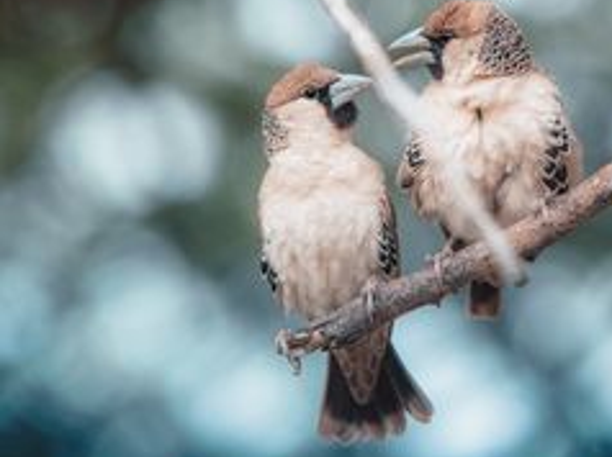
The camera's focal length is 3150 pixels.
greater camera distance (the bare twig near (351,21), the perched bird near (333,245)): The perched bird.
closer to viewer the spot at (538,165) vs the spot at (194,8): The spot at (538,165).
the perched bird near (333,245) → the bare twig near (351,21) length: 30.9 centimeters.
the spot at (531,137) distance to camera: 103.3 centimeters.
sensor-to-spot at (464,57) distance: 104.5 centimeters.
spatial distance the spot at (464,57) to the spot at (194,8): 39.3 centimeters.
